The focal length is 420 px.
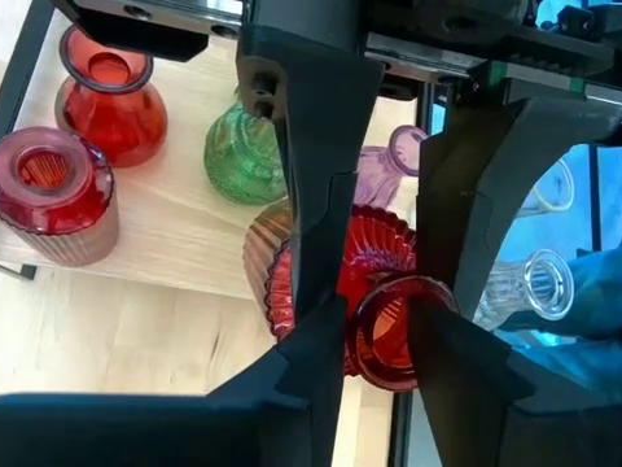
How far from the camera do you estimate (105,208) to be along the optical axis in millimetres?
203

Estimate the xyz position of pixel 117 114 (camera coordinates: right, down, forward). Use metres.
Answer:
(-0.118, -0.072, 0.264)

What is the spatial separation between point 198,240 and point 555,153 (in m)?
0.267

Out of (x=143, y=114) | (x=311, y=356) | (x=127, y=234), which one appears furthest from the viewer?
(x=127, y=234)

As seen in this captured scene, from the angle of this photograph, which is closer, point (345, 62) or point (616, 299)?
point (345, 62)

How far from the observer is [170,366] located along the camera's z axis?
437 millimetres

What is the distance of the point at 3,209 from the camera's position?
0.183 m

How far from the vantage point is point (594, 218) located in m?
1.956

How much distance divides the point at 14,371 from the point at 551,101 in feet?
1.508

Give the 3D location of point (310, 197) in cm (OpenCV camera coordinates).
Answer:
(0.0, -0.8, 10.1)

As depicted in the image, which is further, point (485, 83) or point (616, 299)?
point (616, 299)

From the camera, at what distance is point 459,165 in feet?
0.393

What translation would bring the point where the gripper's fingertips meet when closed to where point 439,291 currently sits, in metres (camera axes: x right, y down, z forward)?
(0.017, -0.005, 0.001)

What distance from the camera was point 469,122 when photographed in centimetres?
12.0

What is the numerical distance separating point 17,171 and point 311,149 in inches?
5.67

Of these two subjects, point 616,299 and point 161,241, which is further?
point 616,299

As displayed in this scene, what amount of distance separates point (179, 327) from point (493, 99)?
0.409m

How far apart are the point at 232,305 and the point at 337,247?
1.272ft

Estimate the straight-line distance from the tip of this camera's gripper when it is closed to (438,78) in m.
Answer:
0.065

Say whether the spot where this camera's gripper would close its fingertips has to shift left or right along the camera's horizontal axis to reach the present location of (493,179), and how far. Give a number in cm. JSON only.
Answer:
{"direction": "right", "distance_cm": 3.0}

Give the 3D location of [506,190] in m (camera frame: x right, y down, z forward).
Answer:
(0.051, -0.011, 0.107)

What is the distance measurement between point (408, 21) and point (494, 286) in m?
0.268

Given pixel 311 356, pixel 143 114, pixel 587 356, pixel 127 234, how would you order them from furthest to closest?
pixel 587 356 > pixel 127 234 > pixel 143 114 > pixel 311 356

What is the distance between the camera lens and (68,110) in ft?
0.890

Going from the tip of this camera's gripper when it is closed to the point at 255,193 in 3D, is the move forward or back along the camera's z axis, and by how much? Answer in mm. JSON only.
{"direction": "forward", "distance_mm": 187}

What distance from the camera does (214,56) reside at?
1.180 ft

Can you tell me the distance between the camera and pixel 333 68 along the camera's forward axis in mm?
90
